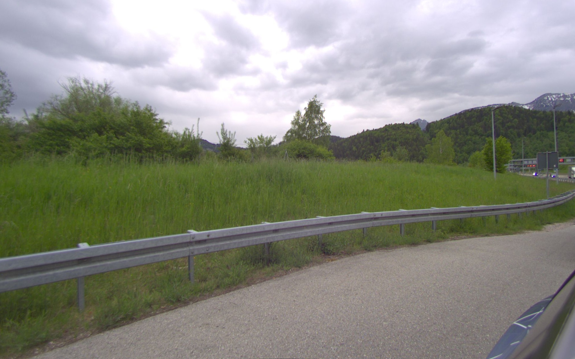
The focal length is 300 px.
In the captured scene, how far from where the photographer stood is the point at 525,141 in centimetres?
7946

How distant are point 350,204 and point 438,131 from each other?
59.6 meters

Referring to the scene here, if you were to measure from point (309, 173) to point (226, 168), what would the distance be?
4.41 m

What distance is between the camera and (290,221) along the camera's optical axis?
776cm

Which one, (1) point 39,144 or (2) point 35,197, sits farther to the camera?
(1) point 39,144

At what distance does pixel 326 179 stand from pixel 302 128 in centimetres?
3630

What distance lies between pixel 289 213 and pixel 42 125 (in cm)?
969

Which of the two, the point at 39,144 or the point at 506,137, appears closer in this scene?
the point at 39,144

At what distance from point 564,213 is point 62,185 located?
1744cm

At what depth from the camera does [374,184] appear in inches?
493

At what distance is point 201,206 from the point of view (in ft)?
24.1

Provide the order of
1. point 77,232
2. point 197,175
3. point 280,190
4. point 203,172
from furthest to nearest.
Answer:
1. point 280,190
2. point 197,175
3. point 203,172
4. point 77,232

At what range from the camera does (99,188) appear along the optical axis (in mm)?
6660

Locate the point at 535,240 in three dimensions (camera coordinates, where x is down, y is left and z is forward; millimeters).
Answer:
(1428, -5985, 7310)

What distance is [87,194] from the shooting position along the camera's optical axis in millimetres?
6354

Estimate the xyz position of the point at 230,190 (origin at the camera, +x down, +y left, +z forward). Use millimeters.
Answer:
(286, 1543, 8000)

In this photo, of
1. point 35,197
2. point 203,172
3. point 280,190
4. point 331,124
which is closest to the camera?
point 35,197

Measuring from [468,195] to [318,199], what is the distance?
351 inches

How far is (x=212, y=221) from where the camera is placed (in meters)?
6.86

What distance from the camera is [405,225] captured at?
7496 mm

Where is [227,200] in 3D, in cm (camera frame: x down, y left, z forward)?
(54, 166, 819)

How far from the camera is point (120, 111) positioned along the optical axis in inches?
481

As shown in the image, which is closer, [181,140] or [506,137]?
[181,140]
